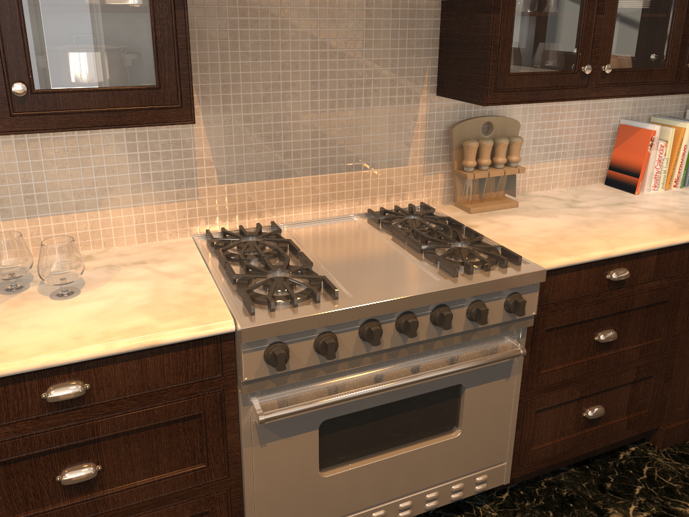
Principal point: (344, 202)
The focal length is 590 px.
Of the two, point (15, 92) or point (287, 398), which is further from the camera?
point (287, 398)

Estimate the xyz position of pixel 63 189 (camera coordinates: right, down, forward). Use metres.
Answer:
(-0.84, -0.04, 1.79)

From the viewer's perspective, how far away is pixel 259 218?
2.06 m

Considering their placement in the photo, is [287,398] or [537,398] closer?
[287,398]

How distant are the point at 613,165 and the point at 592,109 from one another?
27 cm

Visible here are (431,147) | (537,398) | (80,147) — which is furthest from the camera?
(431,147)

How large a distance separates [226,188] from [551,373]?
4.09 feet

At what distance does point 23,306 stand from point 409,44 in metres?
1.46

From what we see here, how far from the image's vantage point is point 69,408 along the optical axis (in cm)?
136

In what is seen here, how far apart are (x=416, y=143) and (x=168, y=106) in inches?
39.1

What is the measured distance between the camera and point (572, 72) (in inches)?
80.7

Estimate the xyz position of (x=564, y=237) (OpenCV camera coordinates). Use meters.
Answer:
(0.74, 0.12, 2.00)

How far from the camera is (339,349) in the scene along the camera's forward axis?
5.07 ft

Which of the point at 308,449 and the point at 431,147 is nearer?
the point at 308,449

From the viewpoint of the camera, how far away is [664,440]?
7.63ft

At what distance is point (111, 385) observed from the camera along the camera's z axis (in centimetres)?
138

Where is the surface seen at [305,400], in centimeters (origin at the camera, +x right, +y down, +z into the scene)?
(-10, 53, 159)

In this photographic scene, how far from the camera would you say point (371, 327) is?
5.02 feet

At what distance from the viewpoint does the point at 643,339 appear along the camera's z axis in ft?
7.03

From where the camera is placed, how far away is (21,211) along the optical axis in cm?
176

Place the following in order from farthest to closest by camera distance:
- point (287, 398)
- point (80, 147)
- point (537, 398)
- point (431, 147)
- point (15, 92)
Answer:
1. point (431, 147)
2. point (537, 398)
3. point (80, 147)
4. point (287, 398)
5. point (15, 92)

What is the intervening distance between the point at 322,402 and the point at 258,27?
1145mm

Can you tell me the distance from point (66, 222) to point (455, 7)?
1.44 m
